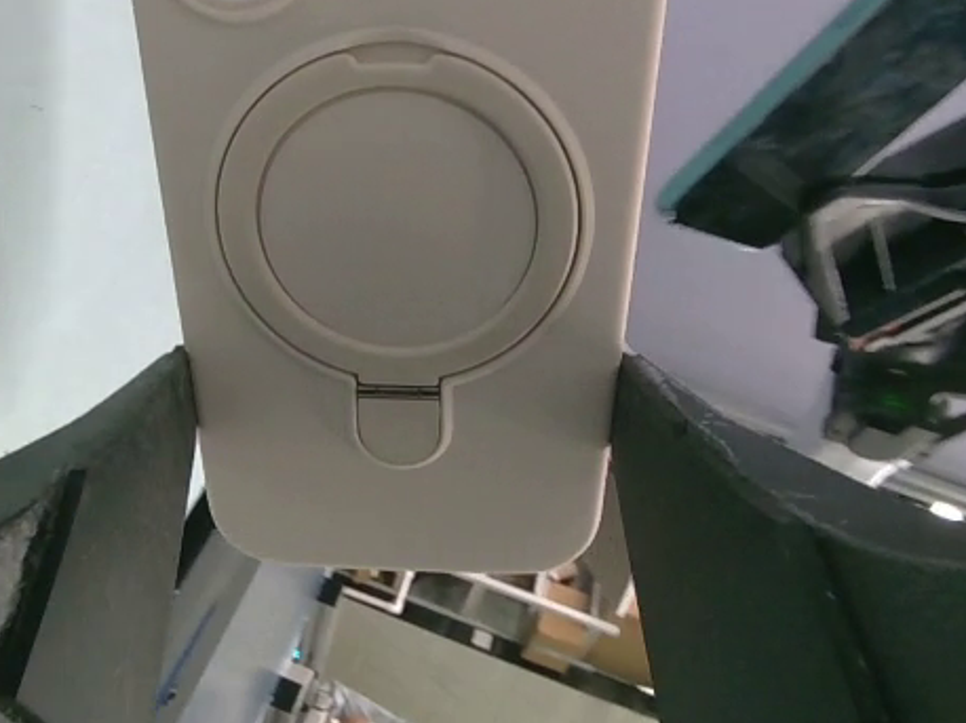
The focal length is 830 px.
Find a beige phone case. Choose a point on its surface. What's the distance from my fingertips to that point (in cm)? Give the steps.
Where the fingertips would meet: pixel (406, 372), depth ≈ 14.9 cm
Beige phone case: pixel (401, 135), depth ≈ 11.6 cm
Forward = object depth - fingertip depth = 11.6 - 14.9 = -3.3 cm
Right of the fingertips ≈ 0.0 cm
Down from the fingertips ≈ -3.7 cm
Straight-line distance = √(forward² + right² + down²) = √((-3.3)² + 0.0² + (-3.7)²) = 5.0 cm
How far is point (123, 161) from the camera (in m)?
0.19
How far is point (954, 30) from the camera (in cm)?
25.2
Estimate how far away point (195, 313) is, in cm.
12.9
